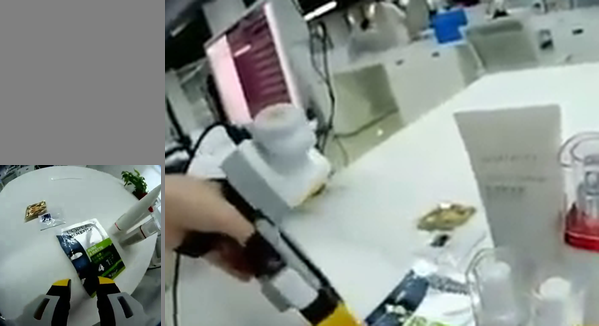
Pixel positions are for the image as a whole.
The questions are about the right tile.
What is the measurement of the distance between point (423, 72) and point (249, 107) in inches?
90.54

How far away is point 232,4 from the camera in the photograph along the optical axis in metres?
4.283

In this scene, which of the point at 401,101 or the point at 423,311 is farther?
the point at 401,101

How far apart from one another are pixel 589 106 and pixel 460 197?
39.2 centimetres

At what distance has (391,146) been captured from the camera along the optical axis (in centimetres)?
81.7

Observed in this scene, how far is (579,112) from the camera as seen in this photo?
63.3 centimetres

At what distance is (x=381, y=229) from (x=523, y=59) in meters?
1.778

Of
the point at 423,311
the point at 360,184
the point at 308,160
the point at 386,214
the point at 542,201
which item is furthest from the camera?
the point at 360,184

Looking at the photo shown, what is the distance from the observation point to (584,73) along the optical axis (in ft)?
2.854

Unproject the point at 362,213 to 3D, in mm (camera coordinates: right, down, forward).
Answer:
(-30, 78, 559)

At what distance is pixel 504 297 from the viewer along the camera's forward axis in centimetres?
16.7

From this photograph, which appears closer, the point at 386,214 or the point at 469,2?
the point at 386,214

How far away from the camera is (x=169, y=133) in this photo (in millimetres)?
1421

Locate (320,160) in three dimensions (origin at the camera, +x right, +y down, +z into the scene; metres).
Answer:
(-0.049, -0.002, 0.281)

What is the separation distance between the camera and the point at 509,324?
0.168 metres

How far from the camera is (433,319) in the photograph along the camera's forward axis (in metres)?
0.298

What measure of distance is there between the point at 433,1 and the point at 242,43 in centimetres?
543.3
